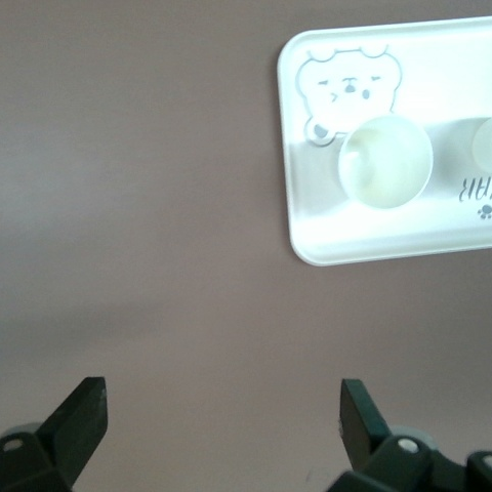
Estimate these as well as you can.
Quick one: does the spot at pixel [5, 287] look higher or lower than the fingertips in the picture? In the picture, the spot at pixel [5, 287] appears higher than the fingertips.
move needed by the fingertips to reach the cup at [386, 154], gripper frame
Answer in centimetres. The move is 14.6 cm right, 13.7 cm up and 23.9 cm forward.
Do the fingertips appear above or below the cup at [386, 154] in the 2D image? The fingertips appear below the cup at [386, 154] in the 2D image.
